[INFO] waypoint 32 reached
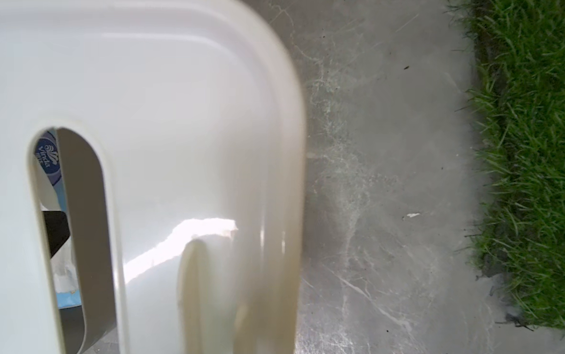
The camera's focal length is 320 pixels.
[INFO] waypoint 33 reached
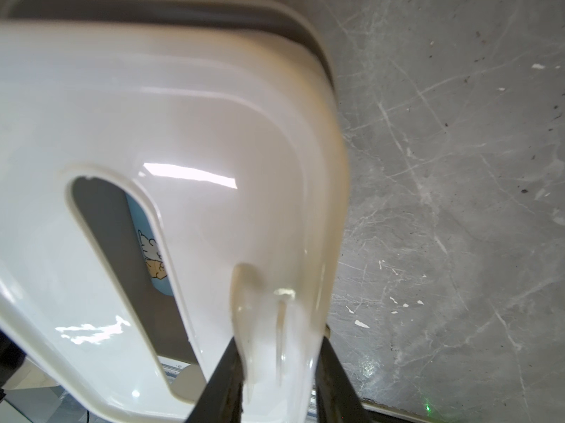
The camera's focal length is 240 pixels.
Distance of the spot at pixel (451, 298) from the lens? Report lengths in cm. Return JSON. {"result_cm": 22.3}
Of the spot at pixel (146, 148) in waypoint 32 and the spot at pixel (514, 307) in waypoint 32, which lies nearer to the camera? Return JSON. {"result": "spot at pixel (146, 148) in waypoint 32"}
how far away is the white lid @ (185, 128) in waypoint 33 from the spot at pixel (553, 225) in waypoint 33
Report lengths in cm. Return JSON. {"result_cm": 25.2}
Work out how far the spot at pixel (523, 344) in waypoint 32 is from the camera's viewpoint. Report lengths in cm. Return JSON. {"result_cm": 25.0}
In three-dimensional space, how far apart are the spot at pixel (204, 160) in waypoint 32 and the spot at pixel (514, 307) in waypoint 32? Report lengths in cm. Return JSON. {"result_cm": 26.2}
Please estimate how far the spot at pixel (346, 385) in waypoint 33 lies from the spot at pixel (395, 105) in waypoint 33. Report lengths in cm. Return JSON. {"result_cm": 15.0}
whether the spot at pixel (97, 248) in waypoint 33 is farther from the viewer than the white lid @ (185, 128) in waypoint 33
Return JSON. {"result": true}
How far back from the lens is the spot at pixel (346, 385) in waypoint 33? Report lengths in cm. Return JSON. {"result_cm": 7.0}
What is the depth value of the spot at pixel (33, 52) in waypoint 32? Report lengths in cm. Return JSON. {"result_cm": 7.5}
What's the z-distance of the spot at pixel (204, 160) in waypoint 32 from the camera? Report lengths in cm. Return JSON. {"result_cm": 8.2}
